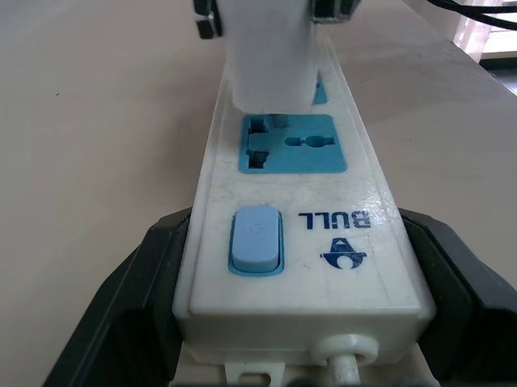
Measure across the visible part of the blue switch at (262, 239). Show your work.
Actual size ≈ 1.2 cm
Opposite edges: (230, 239), (280, 239)
Size in pixels = 280 - 230 = 50 px
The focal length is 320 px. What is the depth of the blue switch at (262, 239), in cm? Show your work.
Distance from the camera = focal length * actual size / size in pixels = 320 * 1.2 / 50 = 7.7 cm
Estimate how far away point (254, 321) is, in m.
0.07
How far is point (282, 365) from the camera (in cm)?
8.3
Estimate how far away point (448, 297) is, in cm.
6.4
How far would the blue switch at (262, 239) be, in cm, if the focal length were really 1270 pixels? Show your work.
Distance from the camera = focal length * actual size / size in pixels = 1270 * 1.2 / 50 = 30.5 cm
